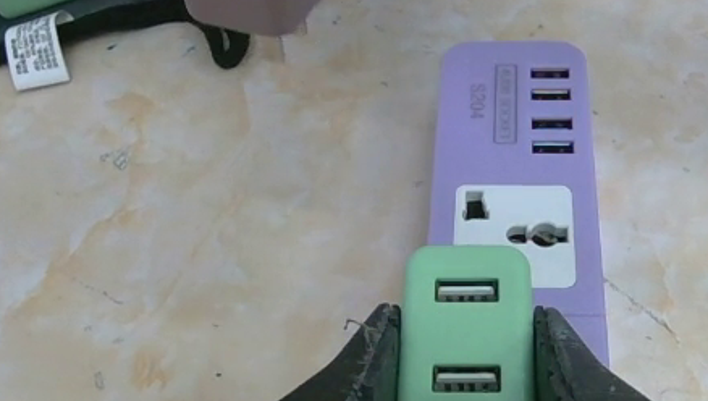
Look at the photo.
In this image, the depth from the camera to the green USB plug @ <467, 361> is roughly 12.5cm.
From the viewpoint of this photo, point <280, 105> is 27.7cm away.
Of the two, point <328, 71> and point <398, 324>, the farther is point <328, 71>.
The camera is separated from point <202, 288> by 23.6cm.
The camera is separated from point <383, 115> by 26.6cm.
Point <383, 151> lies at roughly 25.6cm from the camera.
